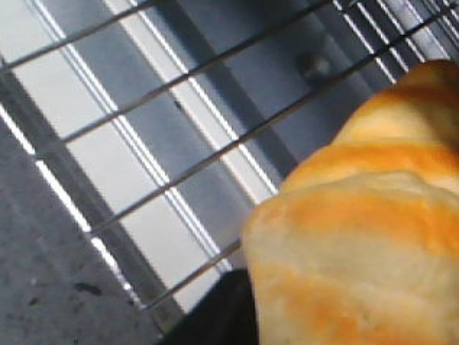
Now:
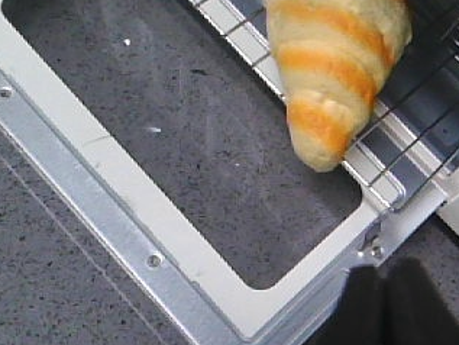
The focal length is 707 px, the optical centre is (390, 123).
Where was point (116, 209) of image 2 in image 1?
out of view
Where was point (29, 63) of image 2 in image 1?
out of view
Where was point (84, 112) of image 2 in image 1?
out of view
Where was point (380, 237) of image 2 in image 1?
out of view
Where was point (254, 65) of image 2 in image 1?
out of view
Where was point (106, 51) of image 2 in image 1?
out of view
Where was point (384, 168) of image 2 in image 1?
out of view
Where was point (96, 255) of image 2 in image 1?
out of view
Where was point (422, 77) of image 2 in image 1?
out of view
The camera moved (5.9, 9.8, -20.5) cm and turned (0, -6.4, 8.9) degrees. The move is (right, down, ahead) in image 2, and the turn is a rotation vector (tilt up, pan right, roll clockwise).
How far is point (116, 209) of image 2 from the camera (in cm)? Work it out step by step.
Match in image 1: out of view, so can't triangulate
Depth by eye ≈ 36.3 cm
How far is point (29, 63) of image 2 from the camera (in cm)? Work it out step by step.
Match in image 1: out of view, so can't triangulate
Depth by eye ≈ 37.8 cm
